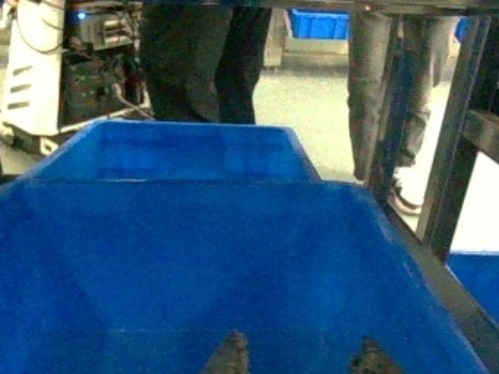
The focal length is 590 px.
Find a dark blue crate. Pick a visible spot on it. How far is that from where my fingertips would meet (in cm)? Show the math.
Where the fingertips would meet: at (288, 359), depth ≈ 10.1 cm
Dark blue crate: at (113, 148), depth ≈ 97.6 cm
Ahead = object depth − fingertip depth = 97.6 − 10.1 = 87.5 cm
Right of the fingertips ≈ -21.3 cm
Down from the fingertips ≈ -15.3 cm
Straight-line distance = √(ahead² + right² + down²) = √(87.5² + (-21.3)² + (-15.3)²) = 91.3 cm
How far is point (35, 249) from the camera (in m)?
0.545
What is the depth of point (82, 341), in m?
0.570
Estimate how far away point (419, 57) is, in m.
0.924
